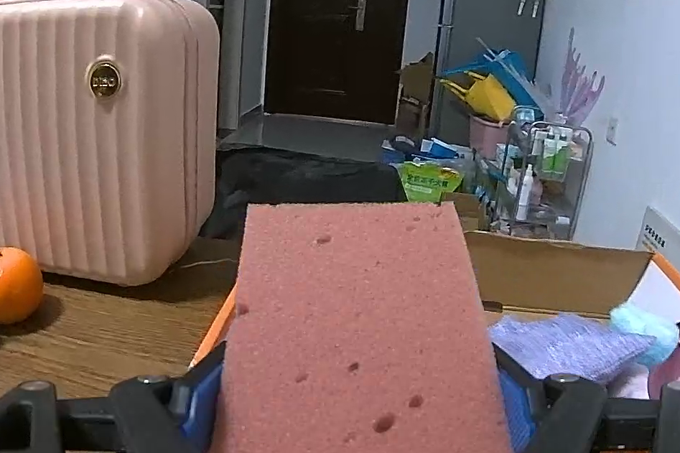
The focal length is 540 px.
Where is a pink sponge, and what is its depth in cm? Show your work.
Pixel: (357, 353)
Endpoints: (224, 354), (492, 348)
Size in the image = sqrt((492 - 224)**2 + (354 - 348)**2) = 268 px
Real size ~ 6.6 cm
Distance from the camera = focal length * real size / size in the image = 540 * 6.6 / 268 = 13.3 cm
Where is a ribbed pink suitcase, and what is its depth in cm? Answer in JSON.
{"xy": [55, 129], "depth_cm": 35.5}
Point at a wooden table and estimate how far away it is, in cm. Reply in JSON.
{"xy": [113, 324], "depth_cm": 37.3}
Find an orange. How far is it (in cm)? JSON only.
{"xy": [6, 285], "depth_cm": 33.1}
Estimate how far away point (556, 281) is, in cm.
44.3
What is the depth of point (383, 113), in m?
4.73
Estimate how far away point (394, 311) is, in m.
0.14
